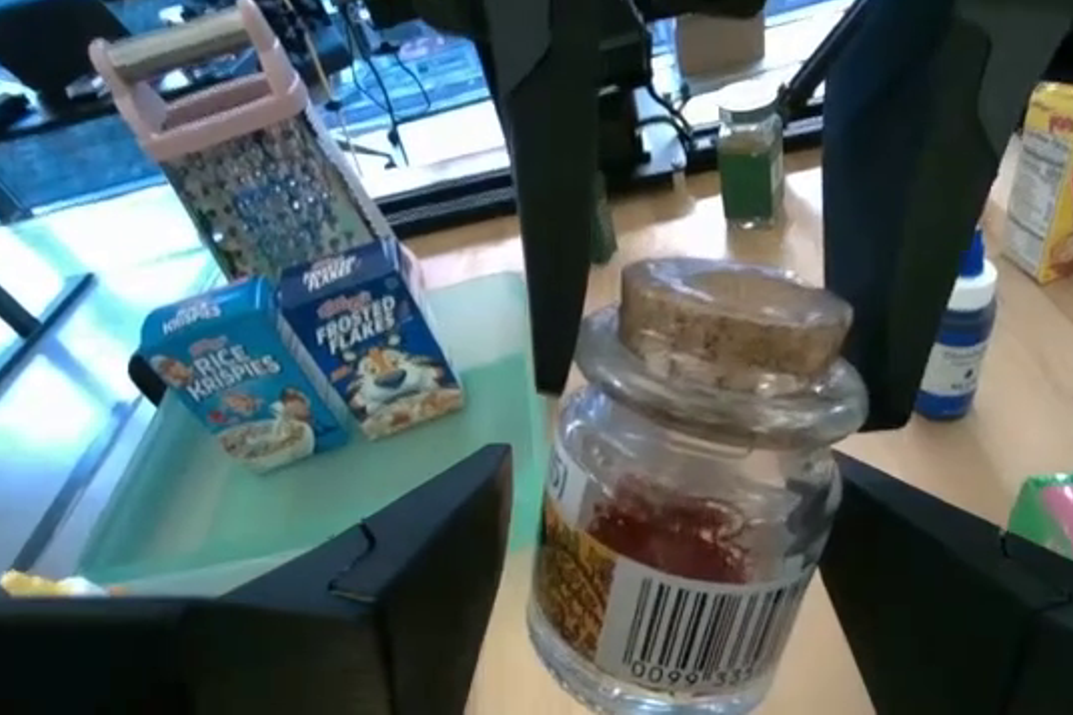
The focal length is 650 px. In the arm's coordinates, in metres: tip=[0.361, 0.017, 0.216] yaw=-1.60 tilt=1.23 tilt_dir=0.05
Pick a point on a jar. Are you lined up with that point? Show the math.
Jar: pixel (691, 501)
Spot straight below the gripper: (656, 473)
Gap right in the picture ≈ 0.006 m
Gap up in the picture ≈ -0.025 m
Picture right, in the arm's axes = (cos(yaw), sin(yaw)) = (cos(-1.60), sin(-1.60)) = (-0.029, -1.000)
Picture up, in the arm's axes = (-sin(yaw), cos(yaw)) = (1.000, -0.029)
Move = gap right * picture right + gap up * picture up = 0.006 * (-0.029, -1.000) + (-0.025) * (1.000, -0.029) = (-0.025, -0.005) m
Goal = tip + move = (0.361, 0.017) + (-0.025, -0.005) = (0.336, 0.012) m
Distance to move = sqrt((-0.025)^2 + (-0.005)^2) = 0.025 m
Lined up (within 0.02 m)? 0.025 >= 0.02, so no
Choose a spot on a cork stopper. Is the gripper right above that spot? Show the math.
Cork stopper: pixel (739, 331)
Spot straight below the gripper: (656, 473)
Gap right in the picture ≈ 0.014 m
Gap up in the picture ≈ -0.016 m (measured in the arm's xy plane; from this camera angle, the point appears above the landing spot)
Picture right, in the arm's axes = (cos(yaw), sin(yaw)) = (cos(-1.60), sin(-1.60)) = (-0.029, -1.000)
Picture up, in the arm's axes = (-sin(yaw), cos(yaw)) = (1.000, -0.029)
Move = gap right * picture right + gap up * picture up = 0.014 * (-0.029, -1.000) + (-0.016) * (1.000, -0.029) = (-0.016, -0.014) m
Goal = tip + move = (0.361, 0.017) + (-0.016, -0.014) = (0.345, 0.003) m
Distance to move = sqrt((-0.016)^2 + (-0.014)^2) = 0.021 m
Lined up (within 0.02 m)? 0.021 >= 0.02, so no
